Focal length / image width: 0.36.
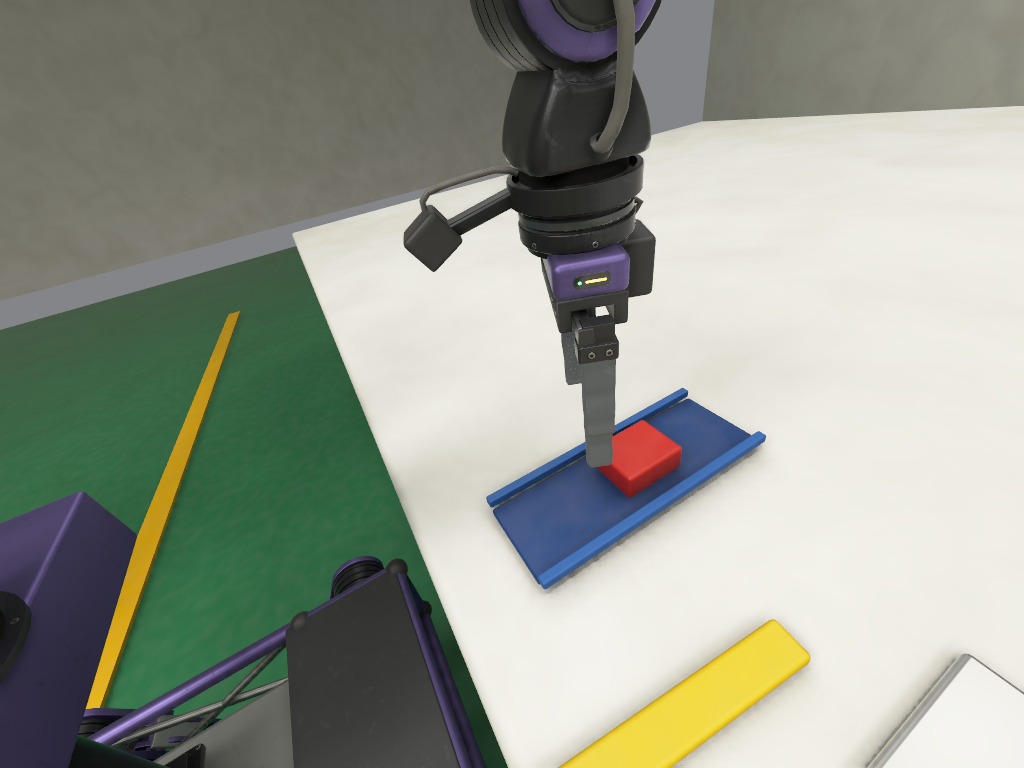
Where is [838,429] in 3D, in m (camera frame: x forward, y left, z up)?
(0.431, -0.354, -0.049)

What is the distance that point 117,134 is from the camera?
511.2cm

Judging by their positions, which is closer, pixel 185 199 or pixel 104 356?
pixel 104 356

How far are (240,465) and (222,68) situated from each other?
20.829 ft

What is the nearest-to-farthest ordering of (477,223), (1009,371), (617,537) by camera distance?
(477,223) < (617,537) < (1009,371)

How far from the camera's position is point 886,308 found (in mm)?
596

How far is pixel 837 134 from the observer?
5.328ft

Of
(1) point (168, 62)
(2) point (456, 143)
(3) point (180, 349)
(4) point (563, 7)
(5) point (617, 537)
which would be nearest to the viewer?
(4) point (563, 7)

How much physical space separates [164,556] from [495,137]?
312.73 inches

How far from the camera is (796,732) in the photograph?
0.249 metres

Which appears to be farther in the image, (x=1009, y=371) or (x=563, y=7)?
(x=1009, y=371)

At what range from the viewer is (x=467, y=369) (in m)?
0.646

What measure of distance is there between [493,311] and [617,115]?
0.653 m

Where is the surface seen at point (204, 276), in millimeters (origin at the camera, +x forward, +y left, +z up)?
(4574, 3534, 1236)

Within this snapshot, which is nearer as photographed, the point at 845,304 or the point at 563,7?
the point at 563,7

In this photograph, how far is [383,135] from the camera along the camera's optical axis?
21.358ft

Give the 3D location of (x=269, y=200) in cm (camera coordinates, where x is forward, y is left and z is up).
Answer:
(617.3, 376.2, 284.7)

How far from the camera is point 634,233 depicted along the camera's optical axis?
0.725 feet

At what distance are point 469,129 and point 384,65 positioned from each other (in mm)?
1592

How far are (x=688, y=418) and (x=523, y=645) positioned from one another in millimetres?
300

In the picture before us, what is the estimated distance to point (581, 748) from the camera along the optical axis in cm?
25.8

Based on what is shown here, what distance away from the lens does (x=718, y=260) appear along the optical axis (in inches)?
32.61

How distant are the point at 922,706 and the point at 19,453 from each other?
346.5cm
